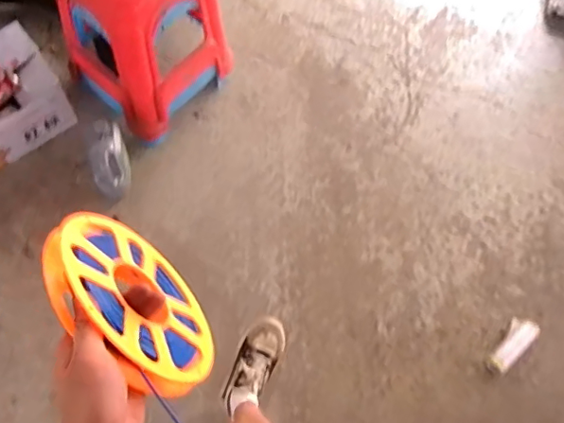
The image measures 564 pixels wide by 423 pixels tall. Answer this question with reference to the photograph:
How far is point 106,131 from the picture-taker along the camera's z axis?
1.43 metres

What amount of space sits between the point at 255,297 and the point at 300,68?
0.80 metres

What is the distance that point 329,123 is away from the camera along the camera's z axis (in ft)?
5.85

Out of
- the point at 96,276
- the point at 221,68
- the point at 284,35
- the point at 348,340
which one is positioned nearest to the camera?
the point at 96,276

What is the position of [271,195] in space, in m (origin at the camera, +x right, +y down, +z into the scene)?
(-0.044, -0.049, 1.674)

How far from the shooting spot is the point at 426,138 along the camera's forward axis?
71.79 inches

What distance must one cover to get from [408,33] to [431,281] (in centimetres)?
89.0

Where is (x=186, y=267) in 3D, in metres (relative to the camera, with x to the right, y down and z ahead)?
(-0.291, 0.168, 1.565)

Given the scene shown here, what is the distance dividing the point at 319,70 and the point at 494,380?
1.08 meters

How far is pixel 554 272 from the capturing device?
5.823ft

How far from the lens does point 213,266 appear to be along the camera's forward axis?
158.1 cm

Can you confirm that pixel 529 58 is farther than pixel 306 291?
Yes

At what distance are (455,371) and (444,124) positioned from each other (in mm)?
783

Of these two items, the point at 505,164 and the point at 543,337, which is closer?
the point at 543,337

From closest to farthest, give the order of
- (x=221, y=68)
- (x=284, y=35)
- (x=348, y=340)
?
1. (x=348, y=340)
2. (x=221, y=68)
3. (x=284, y=35)

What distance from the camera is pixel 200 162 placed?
66.12 inches

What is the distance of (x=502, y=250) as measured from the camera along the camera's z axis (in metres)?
1.72

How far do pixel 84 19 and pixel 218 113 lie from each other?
520mm

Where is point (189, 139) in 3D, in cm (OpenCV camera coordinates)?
(-30.3, -23.1, 168.6)

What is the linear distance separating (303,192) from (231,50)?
537 mm

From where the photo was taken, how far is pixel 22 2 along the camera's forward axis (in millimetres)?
1753

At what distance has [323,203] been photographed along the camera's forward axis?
5.521 ft
